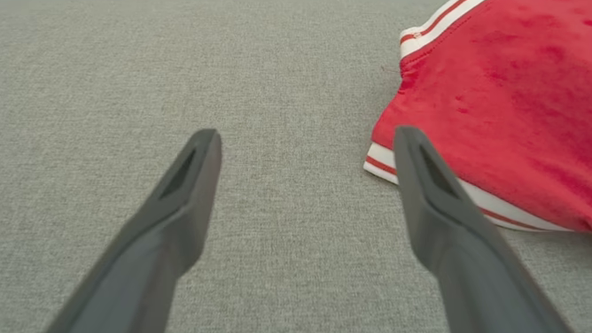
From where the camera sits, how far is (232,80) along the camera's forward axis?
0.971 ft

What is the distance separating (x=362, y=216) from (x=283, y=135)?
2.69 inches

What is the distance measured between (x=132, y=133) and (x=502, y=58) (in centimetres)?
21.0

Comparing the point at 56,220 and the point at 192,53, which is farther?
the point at 192,53

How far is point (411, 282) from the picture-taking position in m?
0.200

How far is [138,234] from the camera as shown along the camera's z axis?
0.249 feet

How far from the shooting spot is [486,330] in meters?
0.068

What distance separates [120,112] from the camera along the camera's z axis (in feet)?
0.887

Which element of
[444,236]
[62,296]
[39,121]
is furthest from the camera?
[39,121]

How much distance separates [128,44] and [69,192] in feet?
0.493

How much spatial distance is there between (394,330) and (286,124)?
5.02 inches

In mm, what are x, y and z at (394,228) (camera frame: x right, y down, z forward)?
(47, 29, 216)

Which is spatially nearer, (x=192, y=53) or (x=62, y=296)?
(x=62, y=296)

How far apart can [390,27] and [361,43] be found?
44mm

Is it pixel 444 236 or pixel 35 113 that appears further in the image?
pixel 35 113

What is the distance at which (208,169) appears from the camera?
9.4 cm

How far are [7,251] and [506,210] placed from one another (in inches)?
9.11

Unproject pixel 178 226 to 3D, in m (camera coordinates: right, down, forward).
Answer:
(-0.021, 0.010, 0.080)

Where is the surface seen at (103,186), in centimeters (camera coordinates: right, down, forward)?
(-10.0, 1.0, 23.0)

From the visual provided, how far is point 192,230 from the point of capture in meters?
0.084

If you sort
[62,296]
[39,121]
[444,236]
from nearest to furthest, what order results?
[444,236]
[62,296]
[39,121]

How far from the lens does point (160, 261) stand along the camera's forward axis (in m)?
0.074

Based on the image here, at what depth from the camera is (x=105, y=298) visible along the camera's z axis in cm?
6.6
